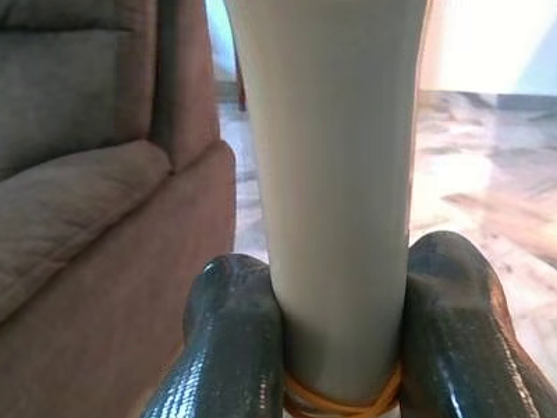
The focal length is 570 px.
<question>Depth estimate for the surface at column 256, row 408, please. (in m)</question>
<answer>The surface at column 256, row 408 has a depth from the camera of 0.061 metres.</answer>
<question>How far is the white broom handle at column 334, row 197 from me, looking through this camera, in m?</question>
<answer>From the lens, the white broom handle at column 334, row 197 is about 0.071 metres away.</answer>
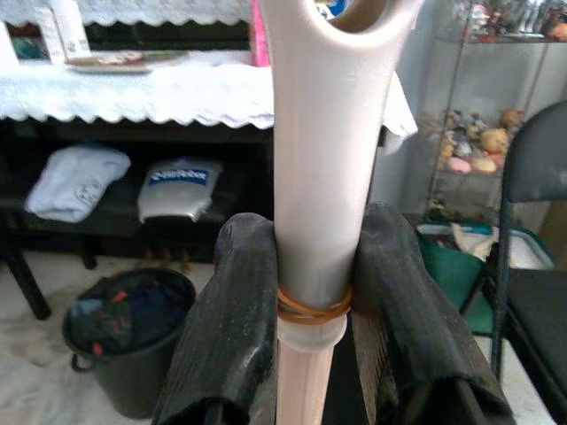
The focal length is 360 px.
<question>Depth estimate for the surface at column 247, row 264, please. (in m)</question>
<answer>The surface at column 247, row 264 has a depth from the camera of 0.075 metres.</answer>
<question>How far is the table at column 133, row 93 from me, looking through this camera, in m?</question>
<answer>From the lens, the table at column 133, row 93 is about 0.785 metres away.</answer>
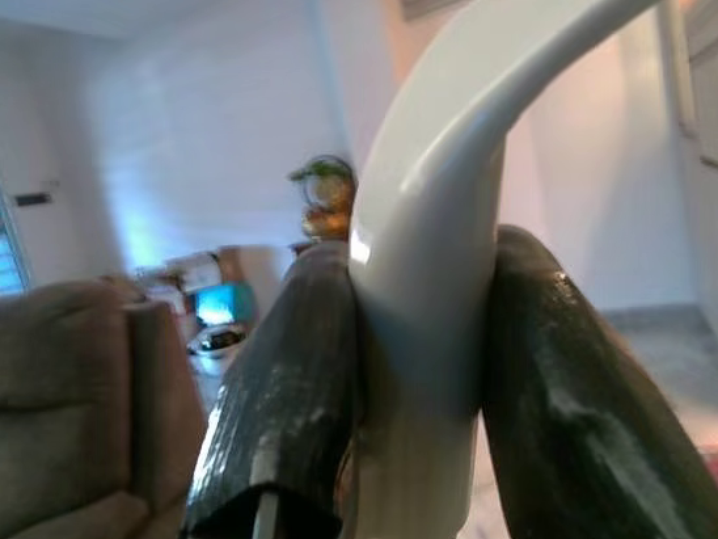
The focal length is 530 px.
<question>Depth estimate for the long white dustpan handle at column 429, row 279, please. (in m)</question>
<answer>The long white dustpan handle at column 429, row 279 has a depth from the camera of 0.070 metres.</answer>
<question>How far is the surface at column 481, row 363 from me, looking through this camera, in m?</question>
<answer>From the lens, the surface at column 481, row 363 is about 0.078 metres away.</answer>
